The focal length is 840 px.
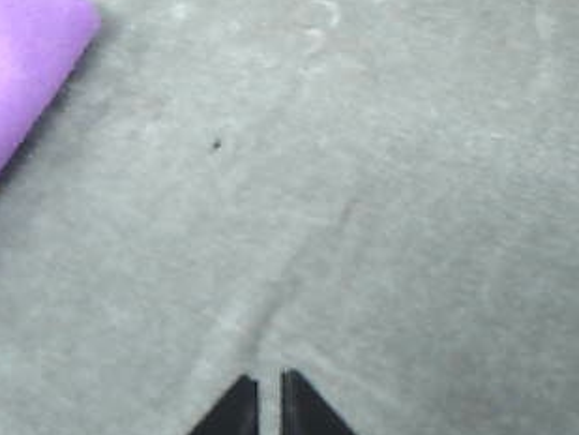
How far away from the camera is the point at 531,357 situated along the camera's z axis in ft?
0.703

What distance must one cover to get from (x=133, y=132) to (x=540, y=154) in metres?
0.122

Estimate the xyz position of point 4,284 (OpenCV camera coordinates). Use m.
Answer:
(-0.084, 0.020, 0.247)

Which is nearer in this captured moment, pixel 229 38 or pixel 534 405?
pixel 534 405

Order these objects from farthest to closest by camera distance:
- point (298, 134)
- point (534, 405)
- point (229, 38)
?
1. point (229, 38)
2. point (298, 134)
3. point (534, 405)

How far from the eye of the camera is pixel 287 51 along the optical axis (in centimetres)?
26.9

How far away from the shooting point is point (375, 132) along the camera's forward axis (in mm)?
250

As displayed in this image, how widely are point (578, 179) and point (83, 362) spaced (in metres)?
0.144

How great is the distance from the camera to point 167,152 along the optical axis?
0.259 m

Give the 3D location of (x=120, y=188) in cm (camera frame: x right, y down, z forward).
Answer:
(-5.1, -0.9, 25.6)

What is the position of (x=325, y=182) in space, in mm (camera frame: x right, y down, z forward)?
(10, -10, 245)

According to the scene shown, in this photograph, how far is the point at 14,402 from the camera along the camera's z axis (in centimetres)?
23.1

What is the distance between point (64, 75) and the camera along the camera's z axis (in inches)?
10.49

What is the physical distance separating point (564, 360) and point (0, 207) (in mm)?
168

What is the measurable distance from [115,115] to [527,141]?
126mm

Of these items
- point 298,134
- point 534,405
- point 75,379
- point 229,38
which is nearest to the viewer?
point 534,405

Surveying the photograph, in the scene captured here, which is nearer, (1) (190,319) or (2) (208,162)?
(1) (190,319)

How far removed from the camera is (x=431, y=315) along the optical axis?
0.732ft

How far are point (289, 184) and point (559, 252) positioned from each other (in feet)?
0.251

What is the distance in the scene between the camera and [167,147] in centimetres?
26.0

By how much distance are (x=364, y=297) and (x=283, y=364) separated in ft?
0.092

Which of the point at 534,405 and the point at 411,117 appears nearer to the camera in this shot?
the point at 534,405

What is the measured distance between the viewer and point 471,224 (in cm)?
23.3
